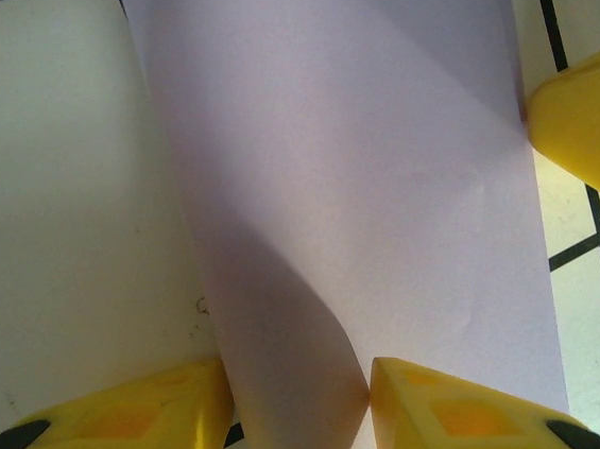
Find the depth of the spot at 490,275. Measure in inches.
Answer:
Relative to the camera, the spot at 490,275 sits at a depth of 4.4 in.
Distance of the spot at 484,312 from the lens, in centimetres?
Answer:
The spot at 484,312 sits 11.2 cm from the camera.
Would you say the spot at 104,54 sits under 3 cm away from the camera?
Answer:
No
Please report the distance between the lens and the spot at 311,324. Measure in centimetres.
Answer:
The depth of the spot at 311,324 is 9.6 cm.
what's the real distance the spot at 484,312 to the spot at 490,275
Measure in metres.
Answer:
Going straight from the spot at 484,312 to the spot at 490,275 covers 0.010 m.
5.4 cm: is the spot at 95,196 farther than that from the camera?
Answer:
Yes
